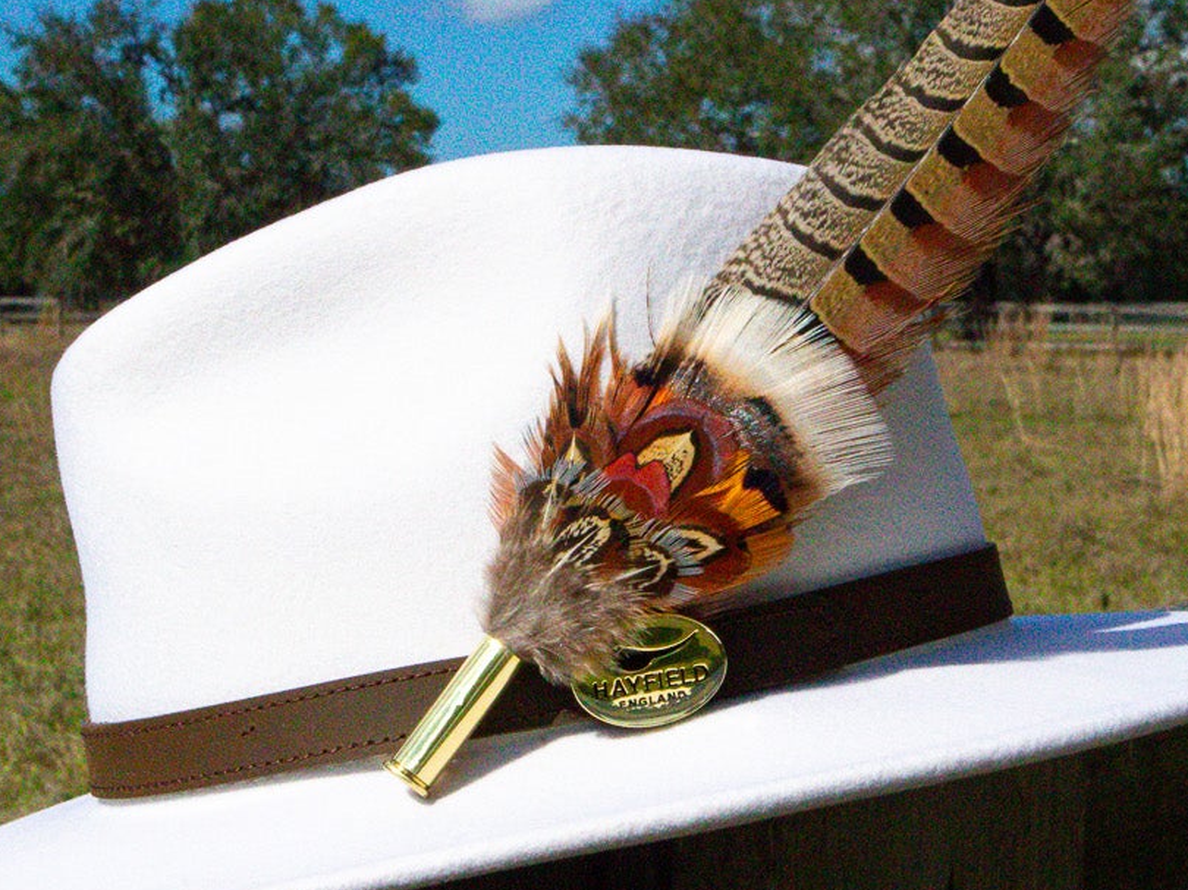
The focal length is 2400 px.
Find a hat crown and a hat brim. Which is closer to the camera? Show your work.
Hat crown: pixel (396, 418), depth ≈ 54.6 cm
Hat brim: pixel (549, 799), depth ≈ 48.0 cm
Compare the depths: 48.0 < 54.6
Closer to the camera: hat brim
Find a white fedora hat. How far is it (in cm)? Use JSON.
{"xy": [380, 544], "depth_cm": 53.9}
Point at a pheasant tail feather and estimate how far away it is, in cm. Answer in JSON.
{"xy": [996, 75], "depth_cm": 51.5}
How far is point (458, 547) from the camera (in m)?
0.531
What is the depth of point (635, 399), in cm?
52.3
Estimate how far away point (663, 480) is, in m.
0.515
